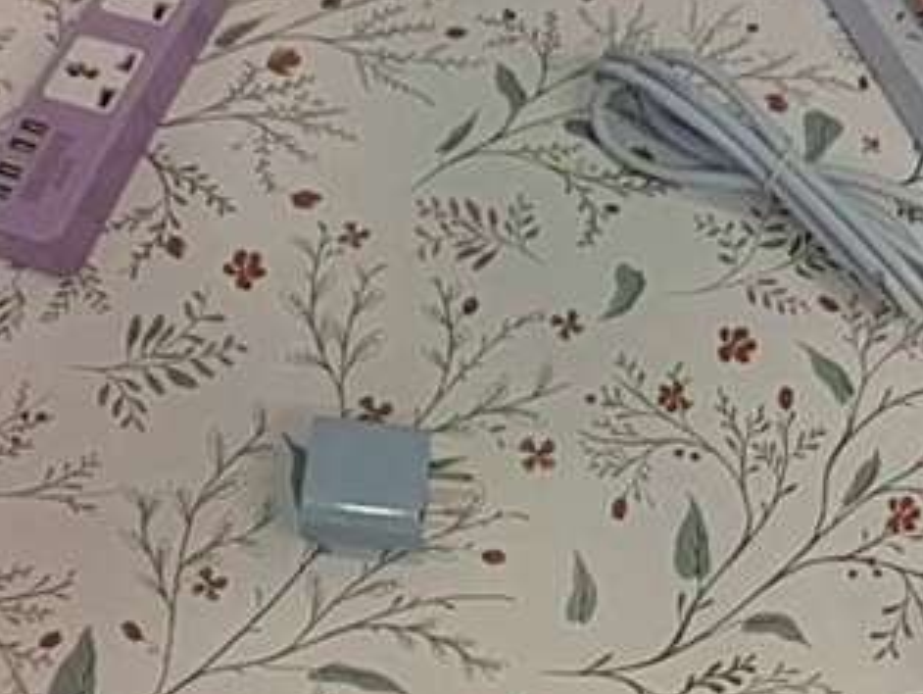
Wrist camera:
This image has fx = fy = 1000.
1. Which side of the image is free of the purple power strip, left or right?
[A] left
[B] right
B
2. Hit the purple power strip sideways toward the farthest side edge of the frame. Which way is that, left or right?
[A] left
[B] right
B
